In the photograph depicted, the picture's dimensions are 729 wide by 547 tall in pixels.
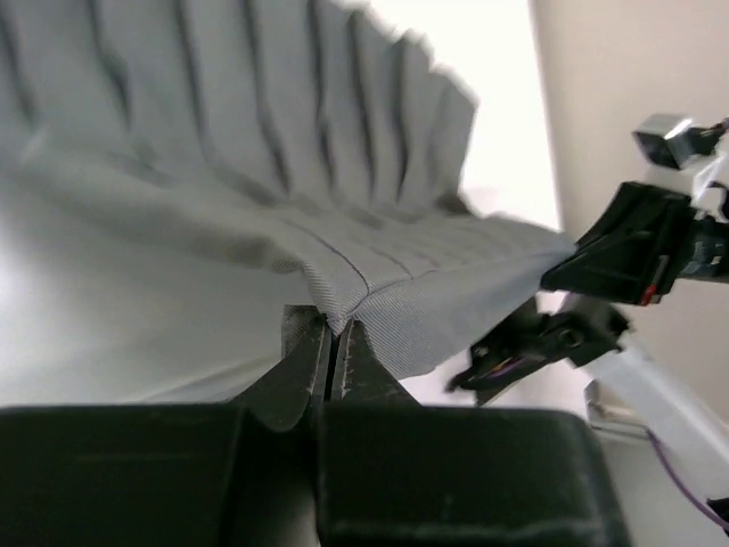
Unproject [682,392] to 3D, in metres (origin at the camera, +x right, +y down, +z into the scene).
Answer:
(0.360, 0.129, 0.490)

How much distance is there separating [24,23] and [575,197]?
0.791 meters

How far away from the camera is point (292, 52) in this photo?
362 millimetres

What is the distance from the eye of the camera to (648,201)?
38.7cm

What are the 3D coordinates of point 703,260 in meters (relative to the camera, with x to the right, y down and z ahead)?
(0.302, -0.013, 0.388)

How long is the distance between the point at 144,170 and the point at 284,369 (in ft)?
0.792

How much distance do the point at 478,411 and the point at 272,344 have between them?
0.363m

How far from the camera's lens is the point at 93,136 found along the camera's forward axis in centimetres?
27.4

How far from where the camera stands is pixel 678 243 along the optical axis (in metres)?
0.380

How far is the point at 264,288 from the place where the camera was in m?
0.381

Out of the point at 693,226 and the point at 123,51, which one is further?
the point at 693,226

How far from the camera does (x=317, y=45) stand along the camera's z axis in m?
0.382

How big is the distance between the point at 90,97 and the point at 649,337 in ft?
2.823

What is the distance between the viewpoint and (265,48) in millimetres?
342

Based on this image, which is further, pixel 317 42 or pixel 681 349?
pixel 681 349

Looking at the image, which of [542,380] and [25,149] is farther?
[542,380]

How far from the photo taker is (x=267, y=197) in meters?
0.341
